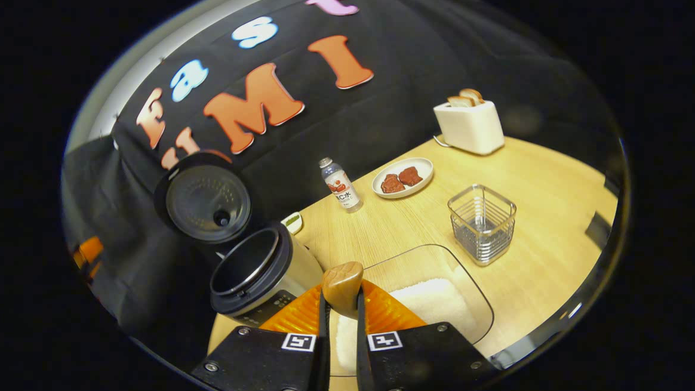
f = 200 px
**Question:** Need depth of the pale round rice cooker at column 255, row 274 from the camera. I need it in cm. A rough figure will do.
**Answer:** roughly 23 cm

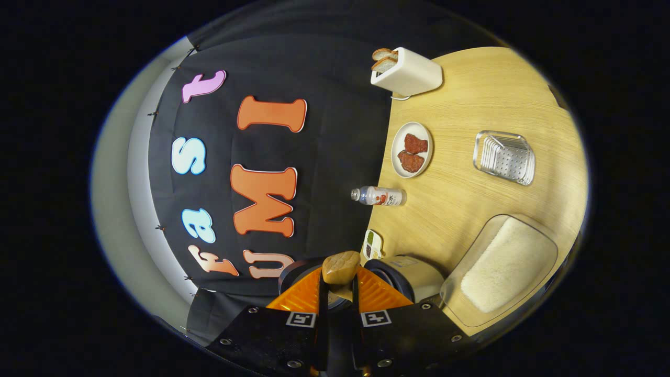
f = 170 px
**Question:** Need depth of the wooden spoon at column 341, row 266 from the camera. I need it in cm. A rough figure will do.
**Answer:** roughly 11 cm

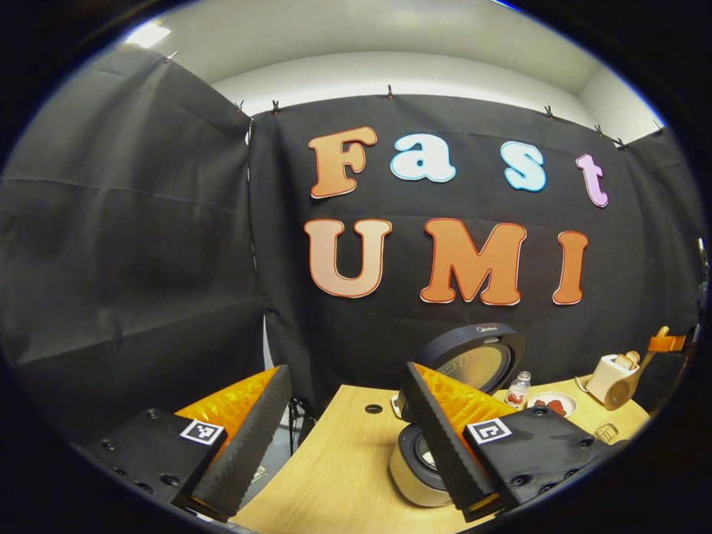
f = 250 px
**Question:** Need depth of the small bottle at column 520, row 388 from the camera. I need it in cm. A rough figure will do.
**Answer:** roughly 51 cm

